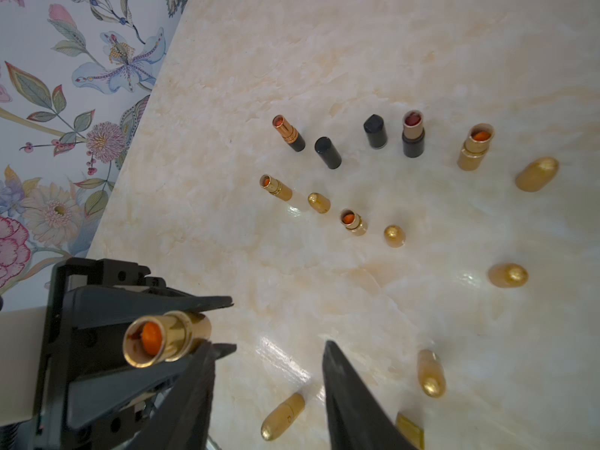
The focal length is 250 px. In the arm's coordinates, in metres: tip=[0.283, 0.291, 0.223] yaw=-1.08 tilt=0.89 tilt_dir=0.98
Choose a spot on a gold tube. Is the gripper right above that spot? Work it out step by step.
Gold tube: pixel (539, 172)
Going straight down, the gripper lands at: (366, 319)
Offset right in the image ~ 0.150 m
Offset up in the image ~ 0.113 m
Image right, in the arm's axes = (cos(yaw), sin(yaw)) = (cos(-1.08), sin(-1.08)) = (0.471, -0.882)
Image up, in the arm's axes = (-sin(yaw), cos(yaw)) = (0.882, 0.471)
Move = offset right * image right + offset up * image up = 0.150 * (0.471, -0.882) + 0.113 * (0.882, 0.471) = (0.170, -0.079) m
New position = tip + move = (0.283, 0.291) + (0.170, -0.079) = (0.453, 0.212) m
Distance to move = sqrt(0.170**2 + (-0.079)**2) = 0.187 m
Lined up (within 0.02 m)? 0.187 >= 0.02, so no
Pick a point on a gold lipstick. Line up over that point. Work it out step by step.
Gold lipstick: pixel (269, 183)
Going straight down, the gripper lands at: (366, 319)
Offset right in the image ~ -0.090 m
Offset up in the image ~ 0.147 m
Image right, in the arm's axes = (cos(yaw), sin(yaw)) = (cos(-1.08), sin(-1.08)) = (0.471, -0.882)
Image up, in the arm's axes = (-sin(yaw), cos(yaw)) = (0.882, 0.471)
Move = offset right * image right + offset up * image up = -0.090 * (0.471, -0.882) + 0.147 * (0.882, 0.471) = (0.087, 0.149) m
New position = tip + move = (0.283, 0.291) + (0.087, 0.149) = (0.370, 0.440) m
Distance to move = sqrt(0.087**2 + 0.149**2) = 0.173 m
Lined up before the move (within 0.02 m)? 0.173 >= 0.02, so no
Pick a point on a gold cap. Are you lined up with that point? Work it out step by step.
Gold cap: pixel (319, 202)
Going straight down, the gripper lands at: (366, 319)
Offset right in the image ~ -0.036 m
Offset up in the image ~ 0.121 m
Image right, in the arm's axes = (cos(yaw), sin(yaw)) = (cos(-1.08), sin(-1.08)) = (0.471, -0.882)
Image up, in the arm's axes = (-sin(yaw), cos(yaw)) = (0.882, 0.471)
Move = offset right * image right + offset up * image up = -0.036 * (0.471, -0.882) + 0.121 * (0.882, 0.471) = (0.090, 0.089) m
New position = tip + move = (0.283, 0.291) + (0.090, 0.089) = (0.373, 0.380) m
Distance to move = sqrt(0.090**2 + 0.089**2) = 0.127 m
Lined up (within 0.02 m)? 0.127 >= 0.02, so no
